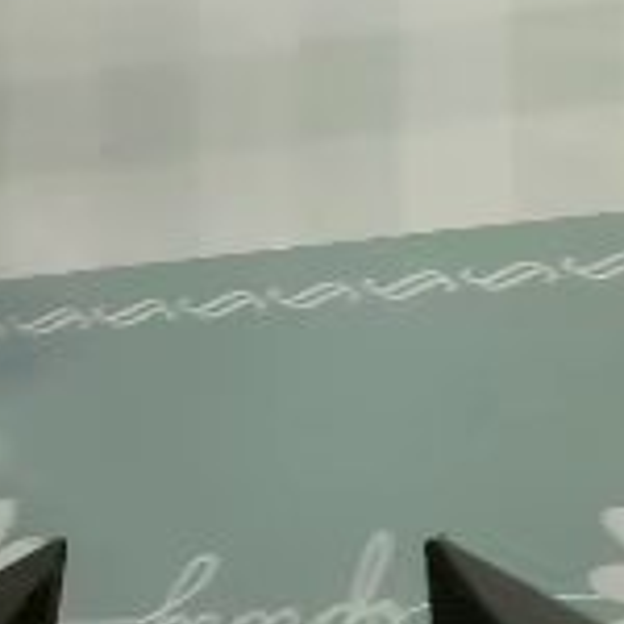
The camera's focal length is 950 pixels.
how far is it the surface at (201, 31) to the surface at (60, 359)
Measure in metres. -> 0.144 m.
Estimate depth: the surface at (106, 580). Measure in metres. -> 0.358 m.
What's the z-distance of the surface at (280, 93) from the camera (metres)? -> 0.382 m.
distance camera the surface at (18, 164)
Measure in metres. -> 0.391 m.
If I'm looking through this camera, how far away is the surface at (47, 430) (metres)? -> 0.371 m.
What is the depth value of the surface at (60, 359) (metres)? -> 0.375 m.
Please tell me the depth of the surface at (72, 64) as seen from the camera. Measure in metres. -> 0.396 m.
